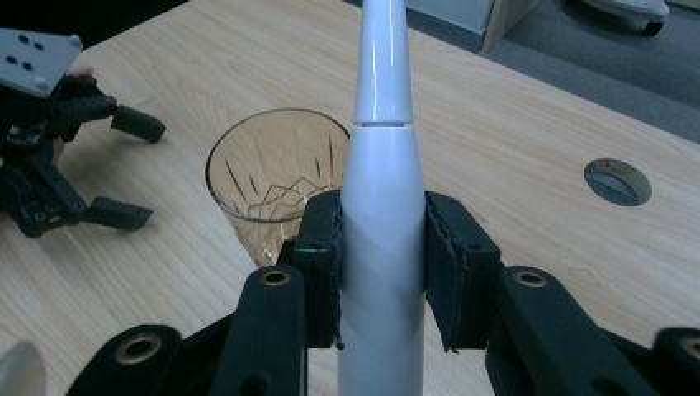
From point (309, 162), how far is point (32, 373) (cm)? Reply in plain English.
Straight-line distance, point (309, 162) to point (32, 373): 22 centimeters.
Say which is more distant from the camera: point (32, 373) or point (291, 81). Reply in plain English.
Between point (32, 373) and point (291, 81), the greater distance from the camera belongs to point (291, 81).
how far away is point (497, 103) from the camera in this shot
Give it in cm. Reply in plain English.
Point (497, 103) sits 35 centimeters from the camera.
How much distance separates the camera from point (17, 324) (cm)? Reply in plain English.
Relative to the camera, point (17, 324) sits at a depth of 24 centimeters.
